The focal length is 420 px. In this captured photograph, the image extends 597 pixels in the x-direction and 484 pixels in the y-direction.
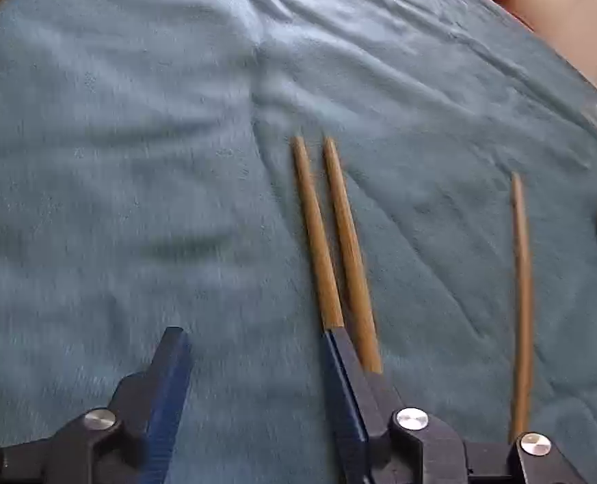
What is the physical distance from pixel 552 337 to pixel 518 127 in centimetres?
17.3

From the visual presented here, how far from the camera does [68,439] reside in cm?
6.6

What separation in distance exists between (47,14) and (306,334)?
0.193m

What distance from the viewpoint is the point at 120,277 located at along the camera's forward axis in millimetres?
126

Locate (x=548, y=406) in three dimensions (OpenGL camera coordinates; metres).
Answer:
(0.135, -0.087, -0.183)

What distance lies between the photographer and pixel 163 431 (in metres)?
0.083

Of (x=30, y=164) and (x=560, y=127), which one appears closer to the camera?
(x=30, y=164)

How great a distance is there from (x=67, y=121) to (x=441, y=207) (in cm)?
17.9

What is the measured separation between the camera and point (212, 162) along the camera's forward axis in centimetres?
16.1

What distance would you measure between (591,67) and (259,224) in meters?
0.955

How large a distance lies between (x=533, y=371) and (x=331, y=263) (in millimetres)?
129

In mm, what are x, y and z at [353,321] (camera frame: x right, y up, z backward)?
(21, -29, -152)

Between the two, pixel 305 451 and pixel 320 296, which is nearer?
pixel 305 451

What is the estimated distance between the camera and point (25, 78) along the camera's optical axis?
5.48 inches

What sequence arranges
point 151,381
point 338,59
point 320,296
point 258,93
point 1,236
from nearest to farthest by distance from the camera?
point 151,381 → point 1,236 → point 320,296 → point 258,93 → point 338,59

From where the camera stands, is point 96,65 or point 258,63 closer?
point 96,65

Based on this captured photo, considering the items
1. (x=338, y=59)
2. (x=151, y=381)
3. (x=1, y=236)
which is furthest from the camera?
(x=338, y=59)

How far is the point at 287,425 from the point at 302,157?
108 mm

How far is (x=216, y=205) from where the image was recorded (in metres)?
0.154

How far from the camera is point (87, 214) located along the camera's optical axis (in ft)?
0.427

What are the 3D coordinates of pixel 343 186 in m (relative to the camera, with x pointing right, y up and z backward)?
(0.019, 0.024, -0.178)

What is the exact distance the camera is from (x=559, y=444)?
6.91 inches

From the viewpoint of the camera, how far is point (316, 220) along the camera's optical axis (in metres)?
0.165
